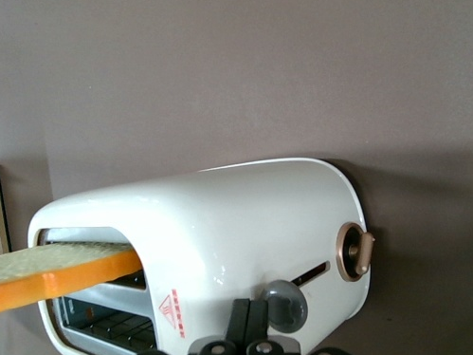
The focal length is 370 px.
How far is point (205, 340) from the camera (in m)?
0.127
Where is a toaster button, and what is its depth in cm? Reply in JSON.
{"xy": [282, 306], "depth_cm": 16.3}
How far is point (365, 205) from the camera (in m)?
0.283
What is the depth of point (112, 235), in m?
0.214
